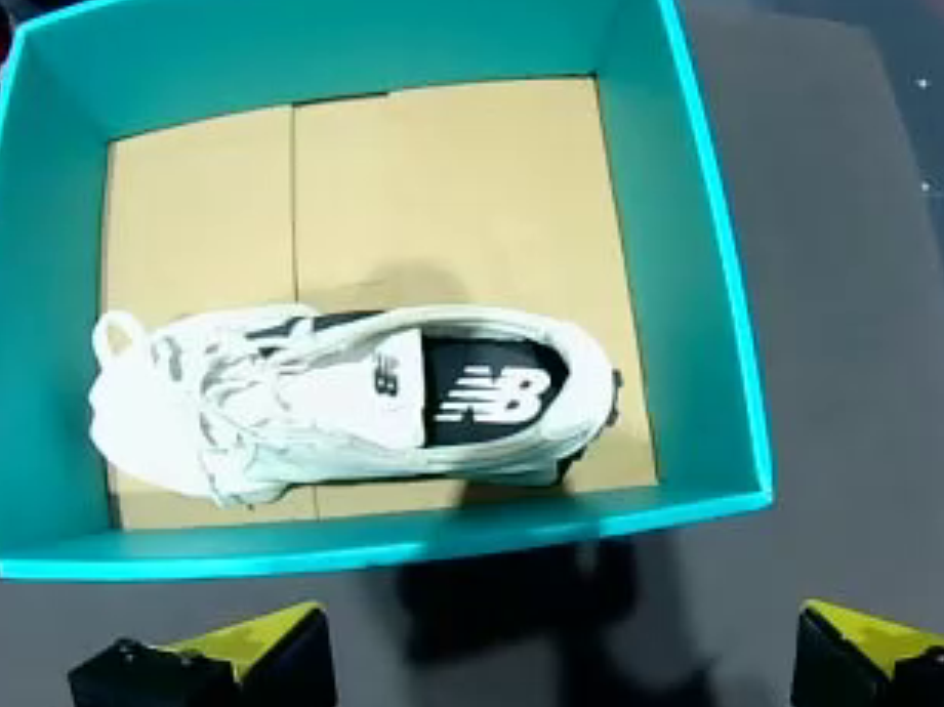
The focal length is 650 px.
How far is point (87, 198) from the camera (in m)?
0.335
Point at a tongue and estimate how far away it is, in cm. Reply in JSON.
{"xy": [370, 394], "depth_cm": 28.1}
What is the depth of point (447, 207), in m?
0.401
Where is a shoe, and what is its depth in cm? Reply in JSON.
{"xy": [232, 410], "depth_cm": 28.8}
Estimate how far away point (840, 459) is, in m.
0.433
